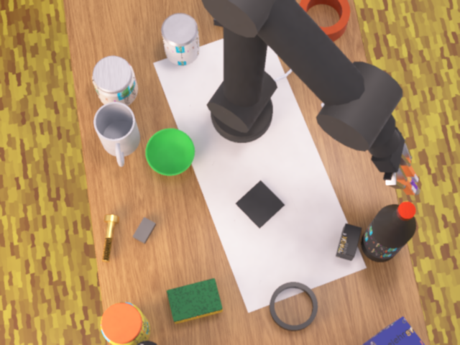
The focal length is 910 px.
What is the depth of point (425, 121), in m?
2.81
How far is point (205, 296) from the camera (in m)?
1.77
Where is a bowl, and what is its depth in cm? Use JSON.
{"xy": [169, 152], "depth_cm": 188.7}
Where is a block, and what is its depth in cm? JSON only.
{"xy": [144, 230], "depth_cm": 183.3}
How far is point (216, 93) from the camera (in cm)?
178.1
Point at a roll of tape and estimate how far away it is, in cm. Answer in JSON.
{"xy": [305, 290], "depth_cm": 179.0}
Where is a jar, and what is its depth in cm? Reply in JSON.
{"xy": [124, 325], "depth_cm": 165.4}
